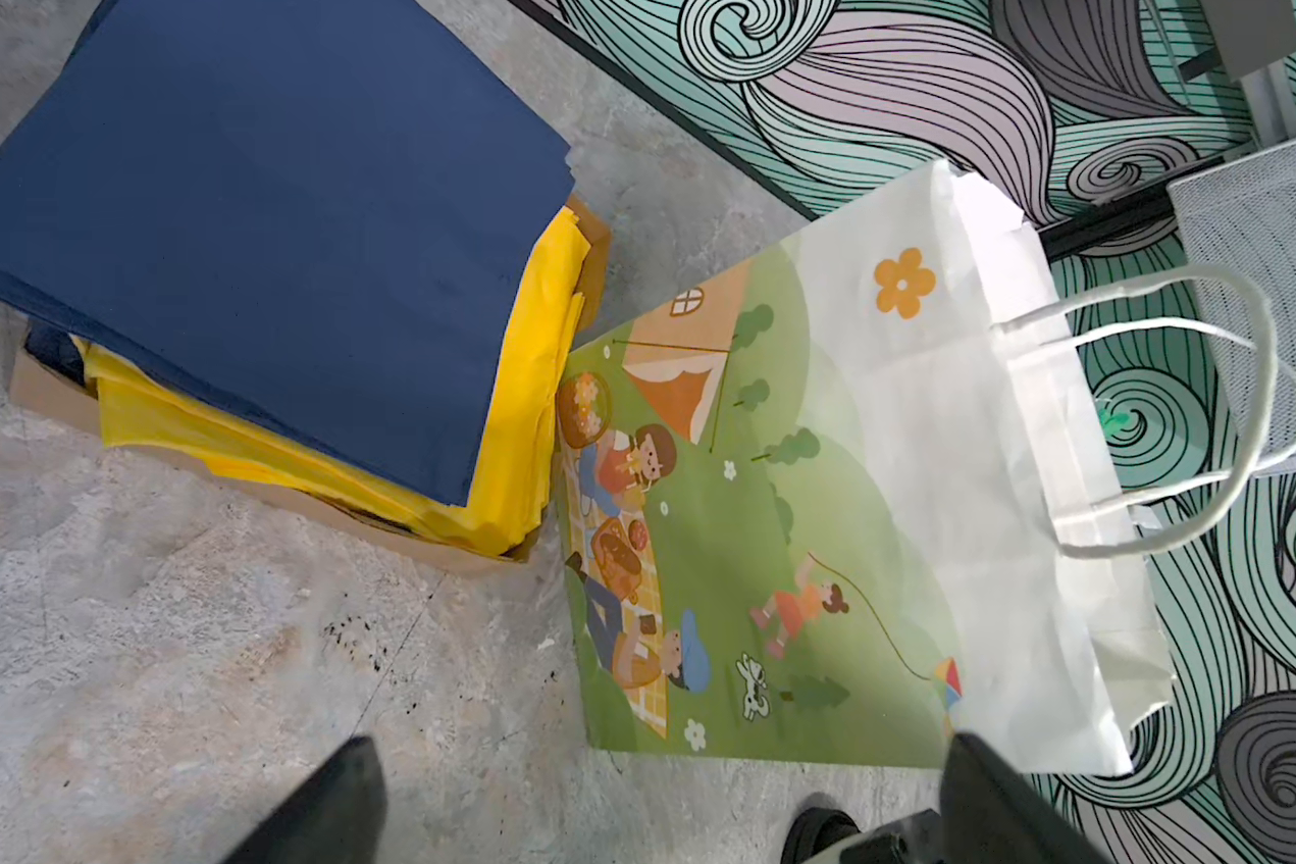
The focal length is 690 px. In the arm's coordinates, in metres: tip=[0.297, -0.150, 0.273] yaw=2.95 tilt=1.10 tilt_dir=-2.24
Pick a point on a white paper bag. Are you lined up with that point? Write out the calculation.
White paper bag: at (813, 504)
Where the gripper would land if lowered vertically: (199, 743)
Error right in the picture ≈ 0.171 m
Error up in the picture ≈ 0.084 m
Picture right, in the arm's axes = (cos(yaw), sin(yaw)) = (cos(2.95), sin(2.95)) = (-0.982, 0.190)
Picture up, in the arm's axes = (-sin(yaw), cos(yaw)) = (-0.190, -0.982)
Move = error right * picture right + error up * picture up = 0.171 * (-0.982, 0.190) + 0.084 * (-0.190, -0.982) = (-0.184, -0.050) m
New position = tip + move = (0.297, -0.150) + (-0.184, -0.050) = (0.113, -0.200) m
Length of the move = sqrt((-0.184)^2 + (-0.050)^2) = 0.191 m
Lined up (within 0.02 m)? 0.191 >= 0.02, so no
